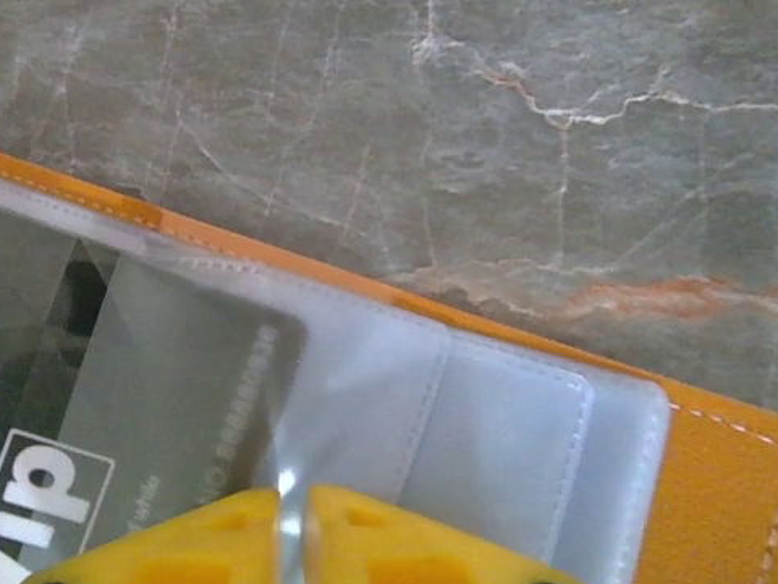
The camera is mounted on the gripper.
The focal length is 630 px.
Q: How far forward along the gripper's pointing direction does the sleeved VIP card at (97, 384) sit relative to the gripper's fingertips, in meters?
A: Something like 0.013 meters.
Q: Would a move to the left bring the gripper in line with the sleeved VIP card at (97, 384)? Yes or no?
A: yes
